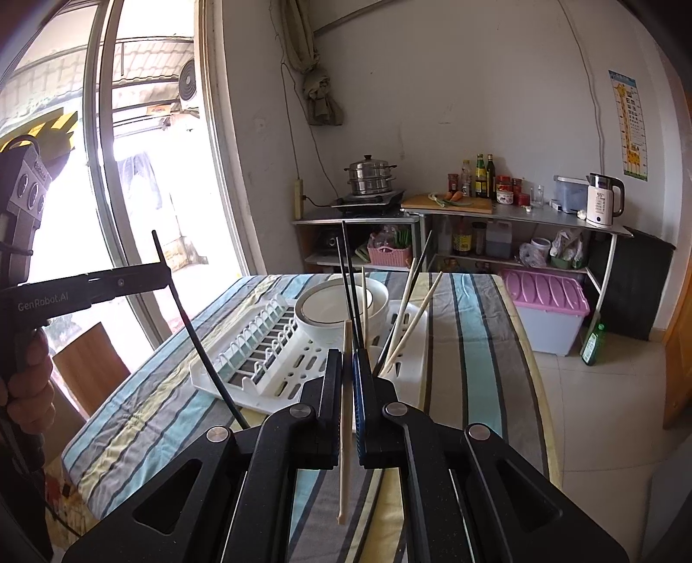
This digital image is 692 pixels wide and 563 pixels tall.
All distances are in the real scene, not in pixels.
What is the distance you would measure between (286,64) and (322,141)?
63.0 cm

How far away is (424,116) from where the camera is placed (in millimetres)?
1300

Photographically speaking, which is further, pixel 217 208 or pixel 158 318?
pixel 217 208

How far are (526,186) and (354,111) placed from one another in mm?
1166

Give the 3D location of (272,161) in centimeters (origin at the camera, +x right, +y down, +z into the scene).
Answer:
(-39.0, -70.2, 129.2)

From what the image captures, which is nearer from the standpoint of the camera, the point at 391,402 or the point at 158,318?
the point at 391,402

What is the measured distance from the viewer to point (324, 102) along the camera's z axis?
142.3 cm

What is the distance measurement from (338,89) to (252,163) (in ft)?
2.765

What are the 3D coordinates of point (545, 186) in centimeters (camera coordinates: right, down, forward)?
(115.4, -59.7, 111.7)

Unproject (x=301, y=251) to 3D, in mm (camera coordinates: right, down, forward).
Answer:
(-261, -240, 1622)

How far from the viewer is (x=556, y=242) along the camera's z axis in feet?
3.622

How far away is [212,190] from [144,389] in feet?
3.881

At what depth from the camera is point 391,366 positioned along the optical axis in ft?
0.969

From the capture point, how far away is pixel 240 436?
71mm

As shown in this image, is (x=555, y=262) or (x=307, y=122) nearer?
(x=555, y=262)

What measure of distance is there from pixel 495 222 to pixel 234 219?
4.635 feet

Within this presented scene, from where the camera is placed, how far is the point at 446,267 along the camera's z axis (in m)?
1.558

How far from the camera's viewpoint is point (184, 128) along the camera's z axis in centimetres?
216.9

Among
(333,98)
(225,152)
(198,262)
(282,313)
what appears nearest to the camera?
(282,313)

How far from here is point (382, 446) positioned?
0.221 feet

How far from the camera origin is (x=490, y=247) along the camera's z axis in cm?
135.1

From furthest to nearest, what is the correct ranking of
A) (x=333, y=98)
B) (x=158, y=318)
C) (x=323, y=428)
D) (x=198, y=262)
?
(x=198, y=262)
(x=333, y=98)
(x=158, y=318)
(x=323, y=428)

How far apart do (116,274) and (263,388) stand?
0.296 metres
